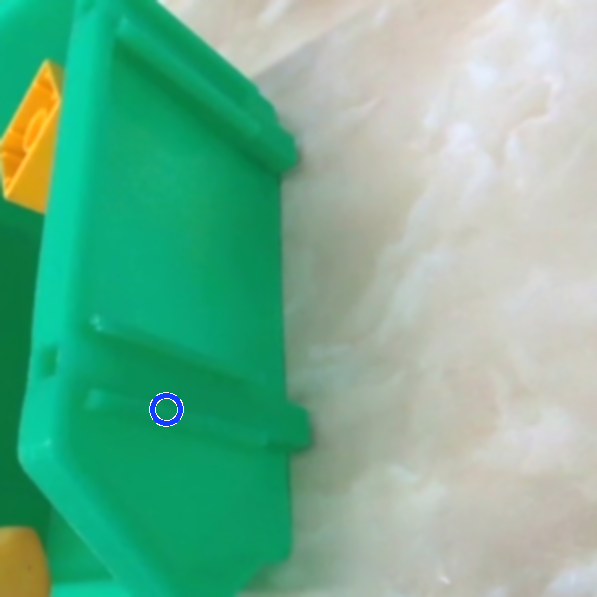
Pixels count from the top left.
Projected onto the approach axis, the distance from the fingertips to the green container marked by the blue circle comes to 1.6 inches.
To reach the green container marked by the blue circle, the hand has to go left.
